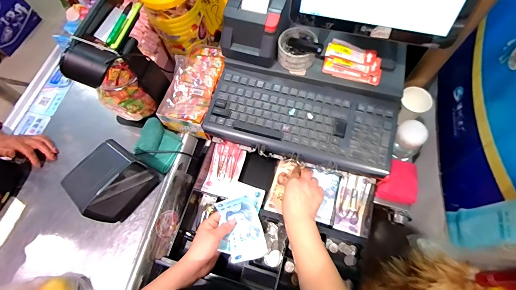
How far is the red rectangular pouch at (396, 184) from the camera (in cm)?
60.9
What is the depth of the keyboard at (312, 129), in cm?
56.4
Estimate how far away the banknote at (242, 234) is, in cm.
50.8
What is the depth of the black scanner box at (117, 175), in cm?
58.8
